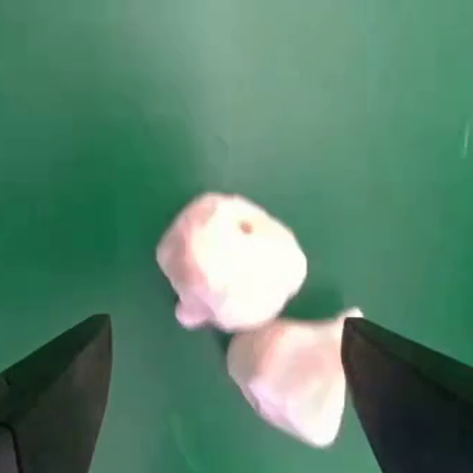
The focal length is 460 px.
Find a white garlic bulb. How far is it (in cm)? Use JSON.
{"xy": [231, 257], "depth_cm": 10.7}
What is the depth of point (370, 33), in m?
0.117
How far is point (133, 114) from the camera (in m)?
0.117
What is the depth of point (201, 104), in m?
0.118
